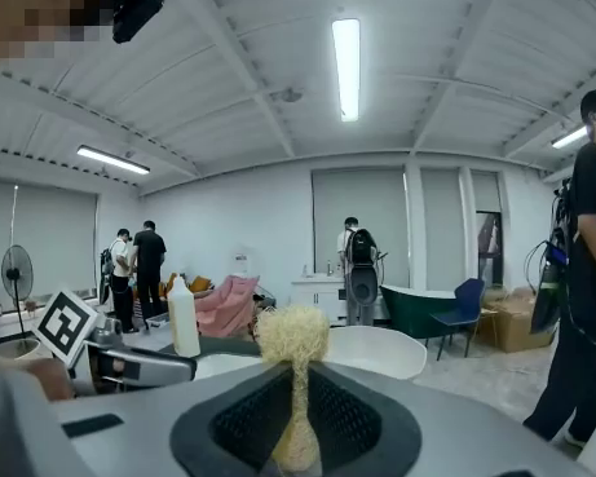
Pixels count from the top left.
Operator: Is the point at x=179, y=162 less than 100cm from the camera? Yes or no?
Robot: no
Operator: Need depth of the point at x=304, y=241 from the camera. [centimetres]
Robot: approx. 312cm
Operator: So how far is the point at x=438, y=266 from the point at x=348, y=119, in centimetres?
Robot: approx. 251cm
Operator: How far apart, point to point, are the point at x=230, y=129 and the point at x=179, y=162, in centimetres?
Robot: approx. 117cm
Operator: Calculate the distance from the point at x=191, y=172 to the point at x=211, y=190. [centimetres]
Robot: approx. 49cm
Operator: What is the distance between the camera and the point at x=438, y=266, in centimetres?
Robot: approx. 266cm
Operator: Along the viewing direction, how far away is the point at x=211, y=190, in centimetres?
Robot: approx. 359cm
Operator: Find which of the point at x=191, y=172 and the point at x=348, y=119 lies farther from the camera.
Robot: the point at x=191, y=172
